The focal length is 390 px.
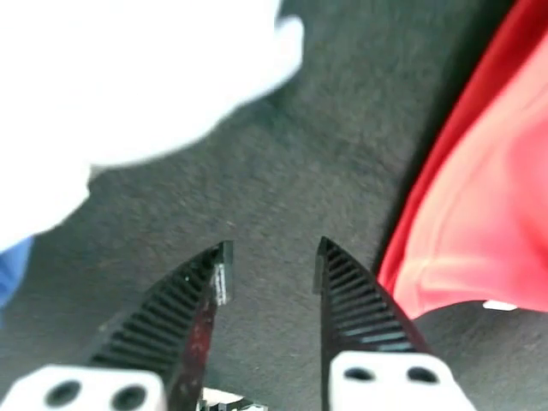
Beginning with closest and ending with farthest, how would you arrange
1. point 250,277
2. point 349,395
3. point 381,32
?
point 349,395
point 381,32
point 250,277

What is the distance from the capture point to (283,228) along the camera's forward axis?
199 mm

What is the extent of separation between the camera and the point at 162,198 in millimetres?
189

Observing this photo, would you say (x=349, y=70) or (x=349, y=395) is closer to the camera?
(x=349, y=395)

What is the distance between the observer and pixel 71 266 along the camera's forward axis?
0.703ft

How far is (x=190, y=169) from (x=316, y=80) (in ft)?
0.228

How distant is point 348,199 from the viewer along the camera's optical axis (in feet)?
0.622

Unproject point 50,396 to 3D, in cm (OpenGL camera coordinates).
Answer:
(-4.1, -3.4, -7.0)

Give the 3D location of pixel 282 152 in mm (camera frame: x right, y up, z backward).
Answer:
(4, 26, -176)

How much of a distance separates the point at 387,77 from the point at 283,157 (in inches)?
2.15

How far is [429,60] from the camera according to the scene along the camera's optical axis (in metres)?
0.154

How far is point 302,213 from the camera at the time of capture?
0.636 feet

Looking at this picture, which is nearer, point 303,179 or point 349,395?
point 349,395

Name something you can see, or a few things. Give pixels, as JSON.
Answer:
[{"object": "blue shirt", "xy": [8, 270]}, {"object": "white shirt", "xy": [128, 68]}]

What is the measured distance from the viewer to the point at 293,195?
188mm

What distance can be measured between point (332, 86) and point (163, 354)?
0.121 metres

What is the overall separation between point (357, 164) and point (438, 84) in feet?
0.153

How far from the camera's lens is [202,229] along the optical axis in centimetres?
19.9
